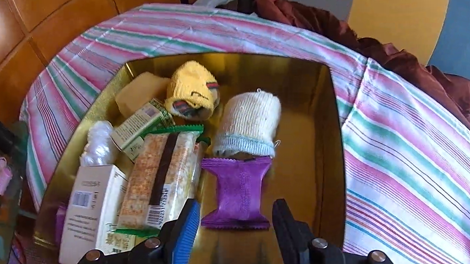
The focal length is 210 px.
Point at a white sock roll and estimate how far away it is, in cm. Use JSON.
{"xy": [250, 126], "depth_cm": 18.2}
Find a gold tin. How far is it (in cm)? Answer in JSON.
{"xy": [334, 130], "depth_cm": 17.2}
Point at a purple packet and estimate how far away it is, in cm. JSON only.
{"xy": [238, 193], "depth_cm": 15.5}
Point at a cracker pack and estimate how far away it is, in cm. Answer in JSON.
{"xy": [160, 180], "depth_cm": 15.2}
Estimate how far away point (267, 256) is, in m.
0.159
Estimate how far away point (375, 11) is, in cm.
50.9
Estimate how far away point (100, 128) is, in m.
0.208
